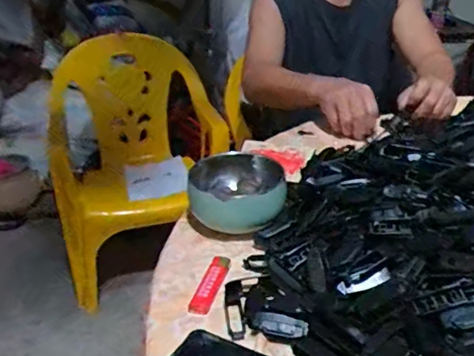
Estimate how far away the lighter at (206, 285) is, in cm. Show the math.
Opposite edges: (224, 257), (195, 314)
Actual span ~ 6.6 cm
Span in the image = sqrt((224 - 195)**2 + (314 - 257)**2) = 64 px
Focal length ~ 480 px
Depth = focal length * actual span / span in the image = 480 * 6.6 / 64 = 49.5 cm
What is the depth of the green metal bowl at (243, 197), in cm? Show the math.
Opposite edges: (187, 191), (287, 191)
Actual span ~ 12.3 cm
Span in the image = 287 - 187 = 100 px
Depth = focal length * actual span / span in the image = 480 * 12.3 / 100 = 59.0 cm
